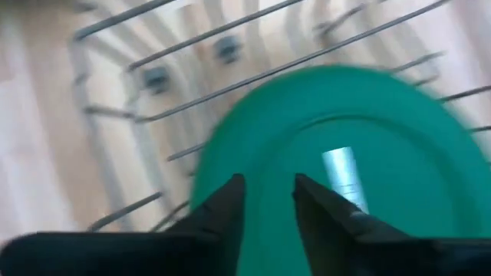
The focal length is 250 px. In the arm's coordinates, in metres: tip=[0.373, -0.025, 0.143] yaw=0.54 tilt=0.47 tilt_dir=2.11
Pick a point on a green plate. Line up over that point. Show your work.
Green plate: at (368, 138)
Where the gripper would land: (262, 175)
Offset right in the image: about 0.076 m
Offset up in the image: about 0.027 m
Image right, in the arm's axes = (cos(yaw), sin(yaw)) = (cos(0.54), sin(0.54)) = (0.858, 0.514)
Image up, in the arm's axes = (-sin(yaw), cos(yaw)) = (-0.514, 0.858)
Move = offset right * image right + offset up * image up = 0.076 * (0.858, 0.514) + 0.027 * (-0.514, 0.858) = (0.051, 0.062) m
Target = tip + move = (0.373, -0.025) + (0.051, 0.062) = (0.424, 0.037) m
Distance to move = sqrt(0.051^2 + 0.062^2) = 0.080 m
Lined up before moving (within 0.02 m)? 0.080 >= 0.02, so no
